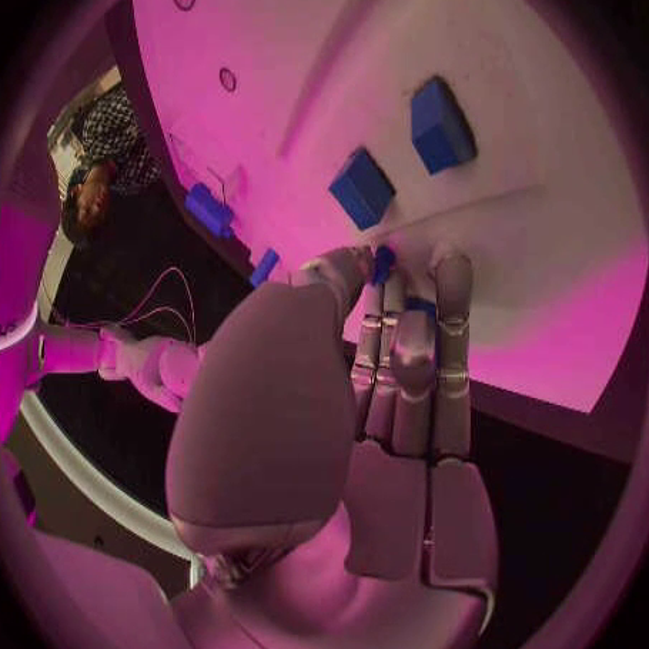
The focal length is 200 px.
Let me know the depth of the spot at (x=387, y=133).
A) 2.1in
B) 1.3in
A) 2.1in
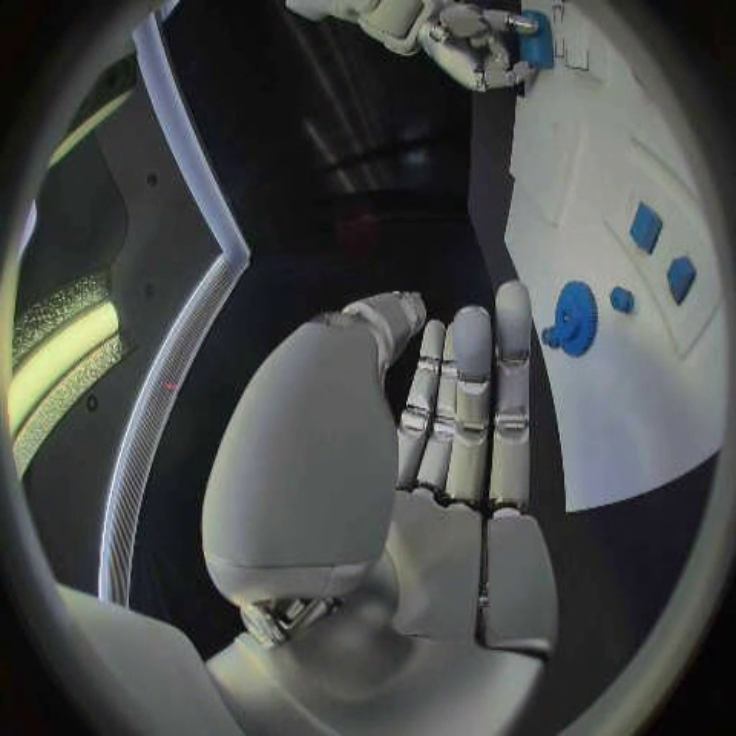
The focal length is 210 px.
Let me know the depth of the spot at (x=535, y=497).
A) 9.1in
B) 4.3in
A) 9.1in
